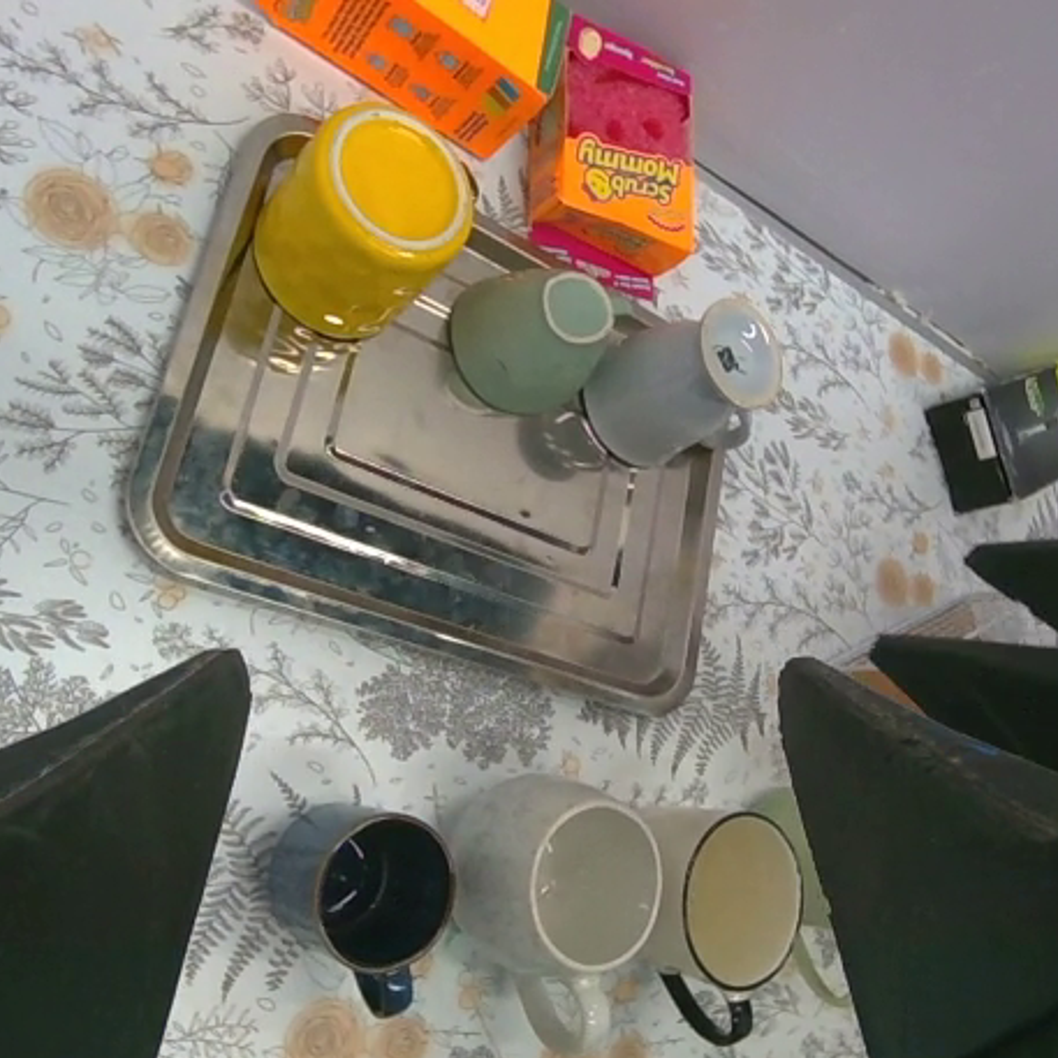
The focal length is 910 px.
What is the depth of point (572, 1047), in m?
0.426
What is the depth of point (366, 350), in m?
0.495
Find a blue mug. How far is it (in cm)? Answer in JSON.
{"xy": [359, 873], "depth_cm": 42.7}
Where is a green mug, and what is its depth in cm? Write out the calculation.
Position in the image: (529, 329)
Edge pixels: (480, 402), (568, 271)
Span in the image = sqrt((568 - 480)^2 + (402 - 271)^2) = 158 px
Actual span ≈ 8.8 cm
Depth = focal length * actual span / span in the image = 910 * 8.8 / 158 = 50.7 cm
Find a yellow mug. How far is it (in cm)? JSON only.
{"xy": [369, 214], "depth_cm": 40.8}
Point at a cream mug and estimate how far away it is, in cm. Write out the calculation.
Position in the image: (533, 857)
Edge pixels: (489, 790), (617, 966)
Span in the image = sqrt((617 - 489)^2 + (966 - 790)^2) = 218 px
Actual span ≈ 10.1 cm
Depth = focal length * actual span / span in the image = 910 * 10.1 / 218 = 42.2 cm
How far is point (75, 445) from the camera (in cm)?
40.8
